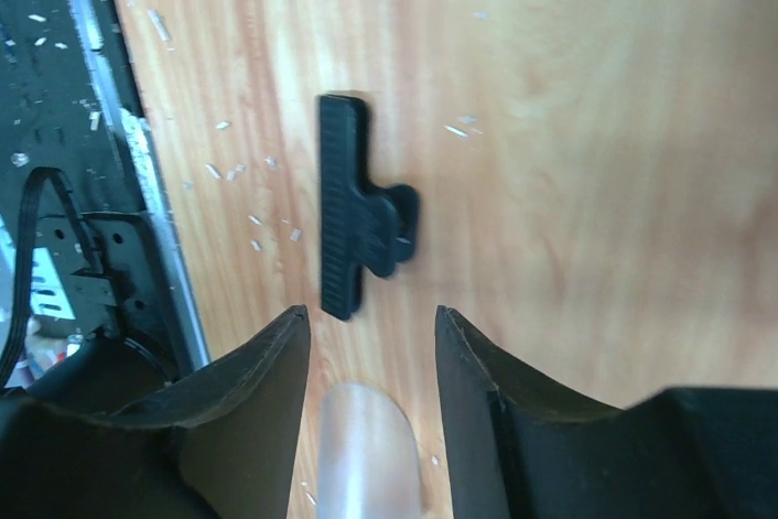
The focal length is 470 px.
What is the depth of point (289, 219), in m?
0.221
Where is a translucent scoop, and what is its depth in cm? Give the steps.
Pixel: (367, 460)
Edges: (319, 456), (417, 456)
Size in pixels = 417 - 319 = 98 px
Actual size: about 5.6 cm
Distance = focal length * actual size / size in pixels = 470 * 5.6 / 98 = 26.9 cm
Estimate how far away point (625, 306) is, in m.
0.192
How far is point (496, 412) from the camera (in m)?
0.077
